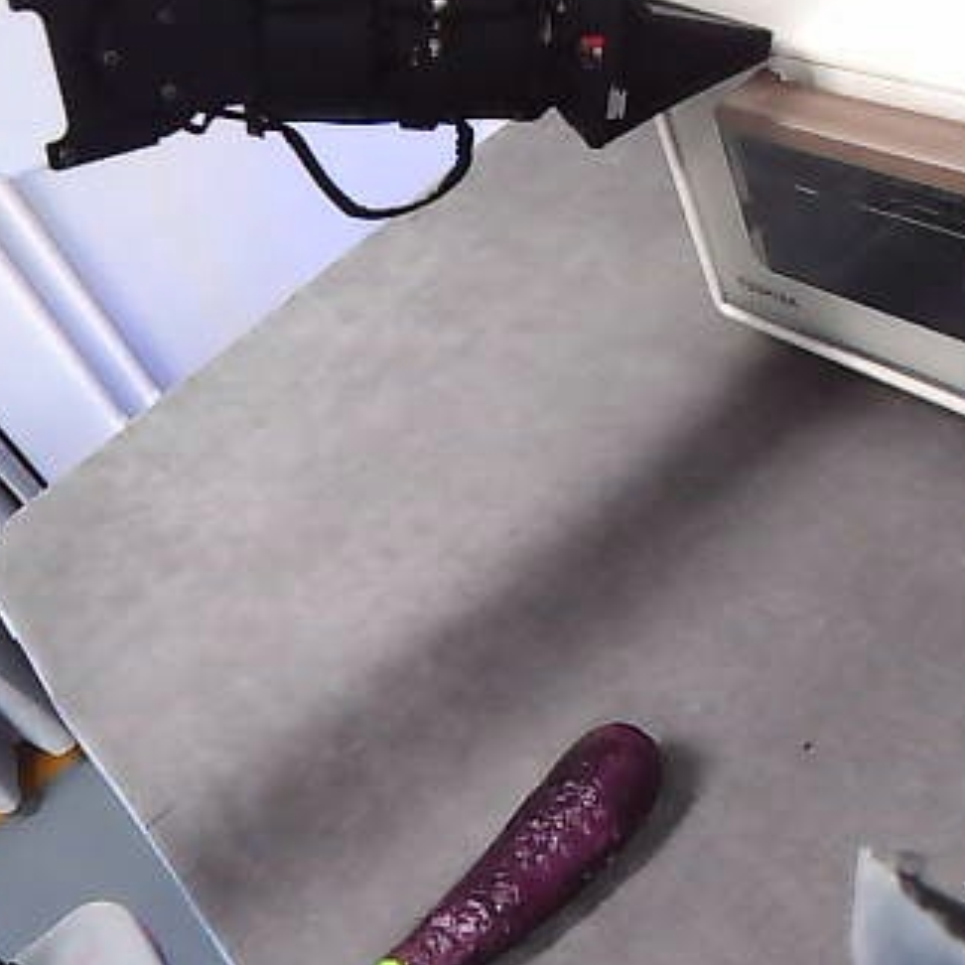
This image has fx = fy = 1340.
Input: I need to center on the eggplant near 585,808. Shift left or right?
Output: right
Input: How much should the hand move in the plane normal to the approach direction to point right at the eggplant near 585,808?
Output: right: 7.2 centimetres, down: 19.3 centimetres
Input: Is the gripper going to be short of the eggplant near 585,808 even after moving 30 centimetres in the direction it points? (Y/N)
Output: Y
